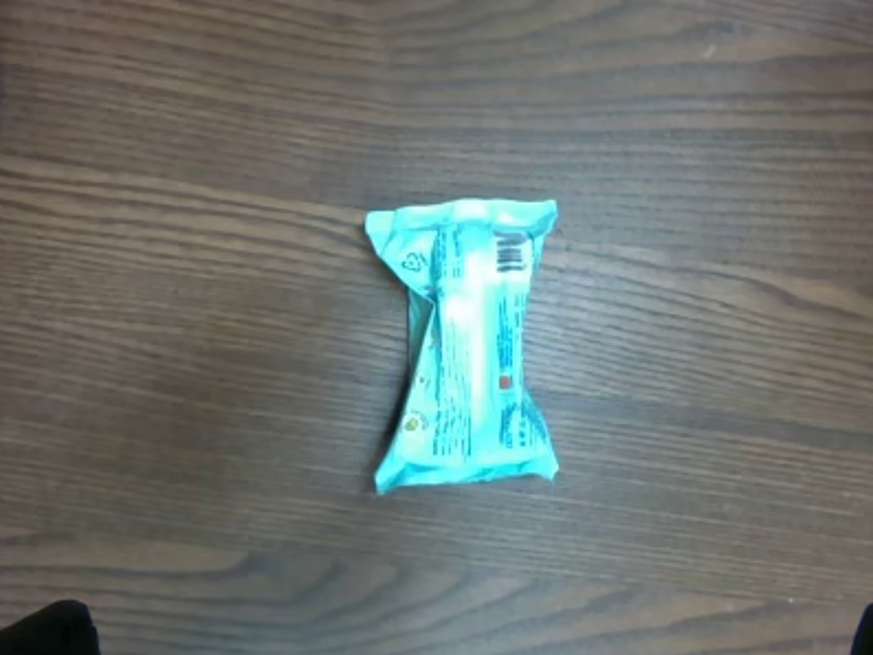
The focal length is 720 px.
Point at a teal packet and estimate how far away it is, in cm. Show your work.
Pixel: (462, 247)
Edge pixels: (461, 200), (471, 482)
Size in the image = √((471 - 461)² + (482 - 200)²) = 282 px
Physical size ≈ 12.4 cm
Distance from the camera = focal length × physical size / size in the image = 720 × 12.4 / 282 = 31.7 cm
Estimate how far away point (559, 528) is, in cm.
34.3
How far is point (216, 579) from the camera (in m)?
0.325
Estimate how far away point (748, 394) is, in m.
0.354
